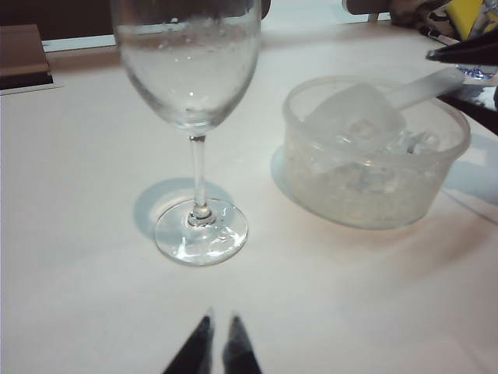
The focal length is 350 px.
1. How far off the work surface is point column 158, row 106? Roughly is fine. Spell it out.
eleven centimetres
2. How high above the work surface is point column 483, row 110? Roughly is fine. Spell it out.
nine centimetres
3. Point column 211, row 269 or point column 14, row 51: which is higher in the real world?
point column 14, row 51
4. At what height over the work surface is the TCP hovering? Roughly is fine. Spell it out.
twelve centimetres
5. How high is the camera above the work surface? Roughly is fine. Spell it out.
twenty-one centimetres
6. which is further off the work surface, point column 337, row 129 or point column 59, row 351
point column 337, row 129
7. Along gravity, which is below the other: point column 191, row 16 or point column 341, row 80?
point column 341, row 80
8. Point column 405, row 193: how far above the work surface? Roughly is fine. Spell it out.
four centimetres
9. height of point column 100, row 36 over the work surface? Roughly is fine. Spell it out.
two centimetres
